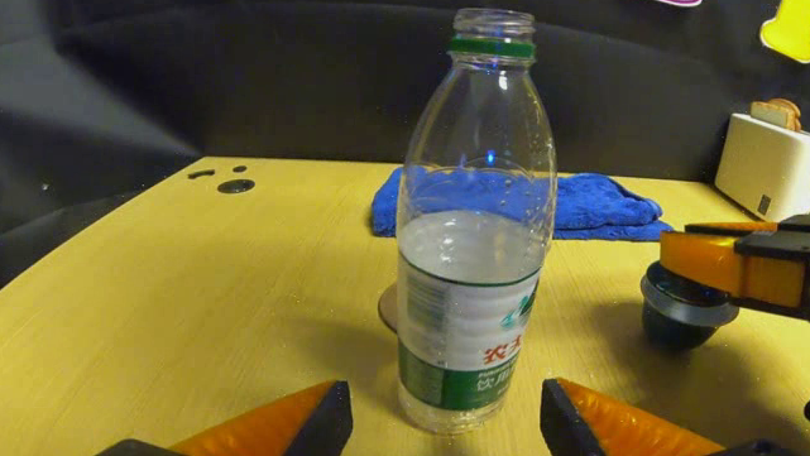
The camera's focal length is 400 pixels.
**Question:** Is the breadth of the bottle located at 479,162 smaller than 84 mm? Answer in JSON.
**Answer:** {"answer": true}

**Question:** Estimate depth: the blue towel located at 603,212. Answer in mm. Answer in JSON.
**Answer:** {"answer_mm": 417}

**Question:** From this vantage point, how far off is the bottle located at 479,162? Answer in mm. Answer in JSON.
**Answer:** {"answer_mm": 128}

